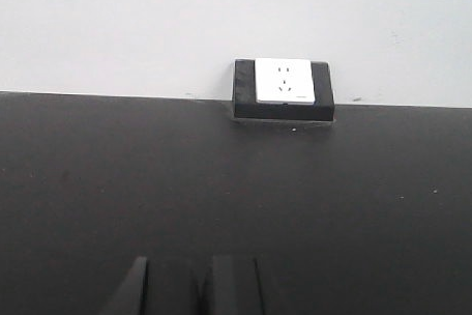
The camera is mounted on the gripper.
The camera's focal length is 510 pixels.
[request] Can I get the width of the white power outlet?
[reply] Approx. 0.086 m
